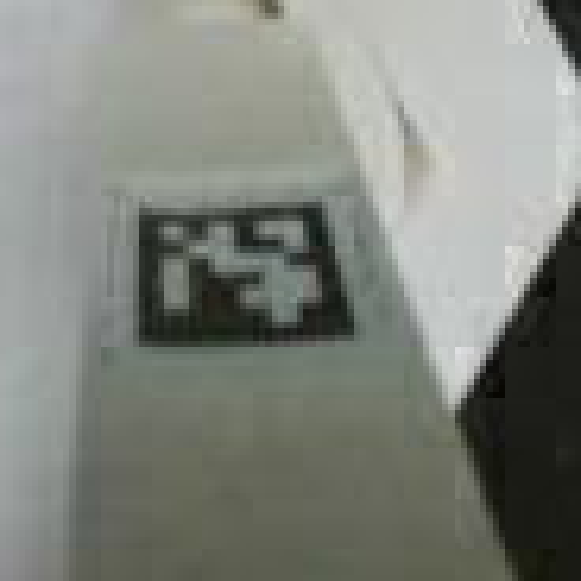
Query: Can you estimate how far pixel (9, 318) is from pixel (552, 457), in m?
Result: Roughly 0.11 m
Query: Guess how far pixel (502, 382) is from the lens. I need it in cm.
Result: Roughly 20 cm
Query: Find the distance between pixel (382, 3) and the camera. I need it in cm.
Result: Roughly 15 cm
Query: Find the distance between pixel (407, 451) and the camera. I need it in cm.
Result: Roughly 8 cm
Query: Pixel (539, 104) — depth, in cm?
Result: Roughly 16 cm
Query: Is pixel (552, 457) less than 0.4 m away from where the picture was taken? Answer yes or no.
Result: Yes
